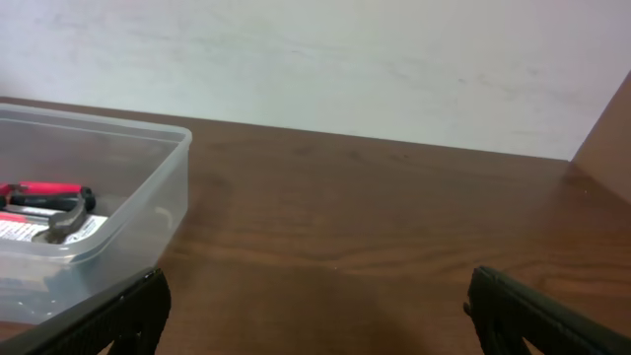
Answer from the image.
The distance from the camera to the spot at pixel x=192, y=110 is 23.9 inches.
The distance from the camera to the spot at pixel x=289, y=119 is 24.2 inches.
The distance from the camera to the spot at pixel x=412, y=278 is 12.9 inches.
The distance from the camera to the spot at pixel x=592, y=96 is 22.9 inches.
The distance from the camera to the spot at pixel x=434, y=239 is 15.2 inches.
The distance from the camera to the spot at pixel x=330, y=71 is 22.3 inches.
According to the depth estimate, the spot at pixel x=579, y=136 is 24.5 inches from the camera.
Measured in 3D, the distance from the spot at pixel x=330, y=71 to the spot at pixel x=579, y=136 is 19.9 inches.
